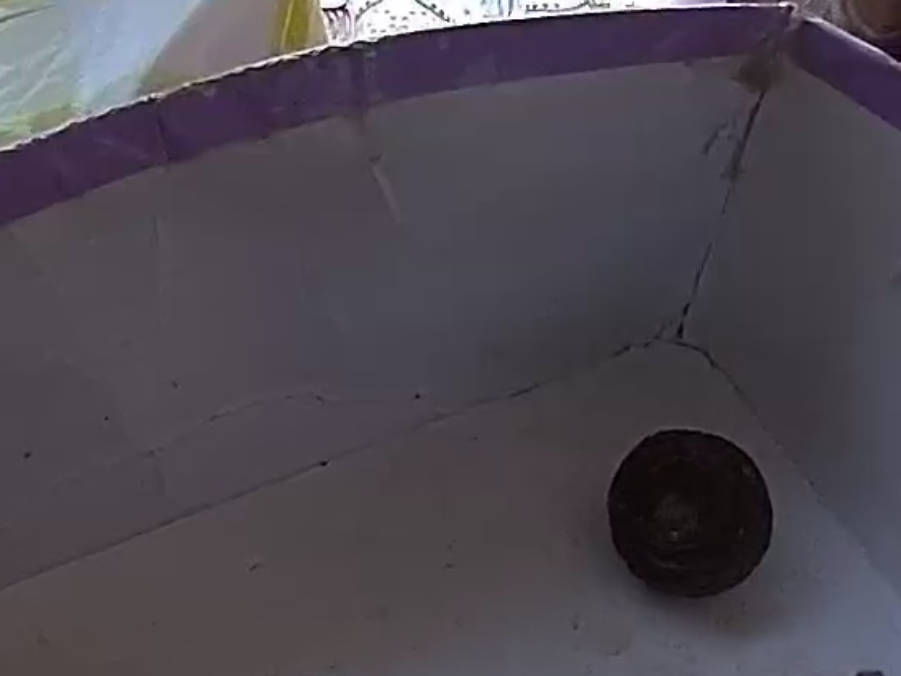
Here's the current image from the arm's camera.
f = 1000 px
Question: Is the dark fruit at (692, 515)'s width under 7 centimetres? Answer yes or no.
Answer: Yes.

